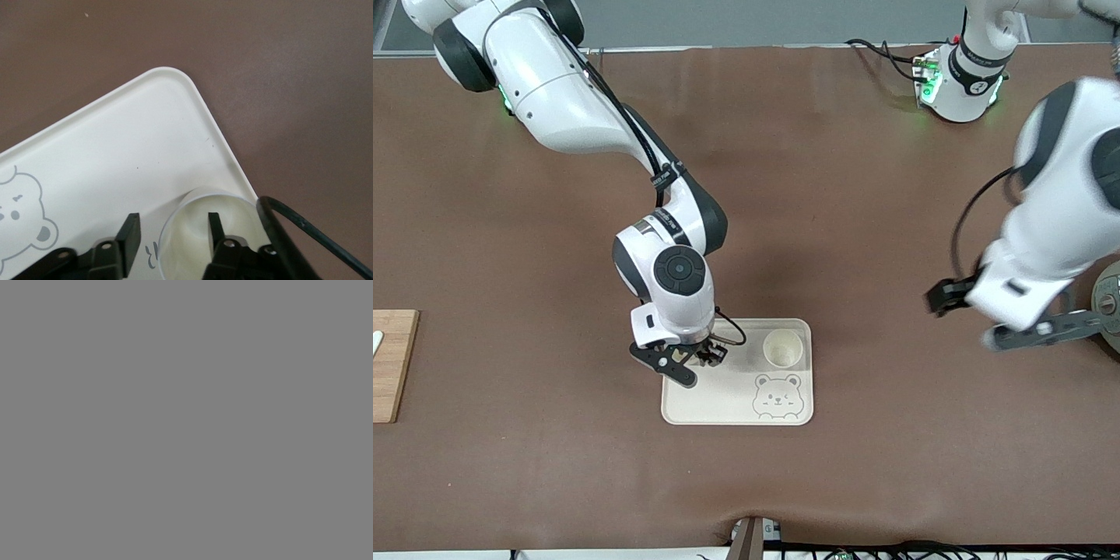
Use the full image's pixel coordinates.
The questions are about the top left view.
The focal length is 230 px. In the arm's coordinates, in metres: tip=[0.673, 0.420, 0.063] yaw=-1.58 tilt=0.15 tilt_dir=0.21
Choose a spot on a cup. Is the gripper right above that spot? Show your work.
Cup: pixel (192, 245)
Spot straight below the gripper: (178, 205)
Gap right in the image ≈ 0.012 m
Gap up in the image ≈ -0.040 m
Image right, in the arm's axes = (cos(yaw), sin(yaw)) = (cos(-1.58), sin(-1.58)) = (-0.009, -1.000)
Image up, in the arm's axes = (-sin(yaw), cos(yaw)) = (1.000, -0.009)
Move = gap right × image right + gap up × image up = 0.012 × (-0.009, -1.000) + (-0.040) × (1.000, -0.009) = (-0.040, -0.012) m
Target = tip + move = (0.673, 0.420) + (-0.040, -0.012) = (0.633, 0.408) m
Distance to move = √((-0.040)² + (-0.012)²) = 0.042 m
Lined up (within 0.02 m)? 0.042 ≥ 0.02, so no
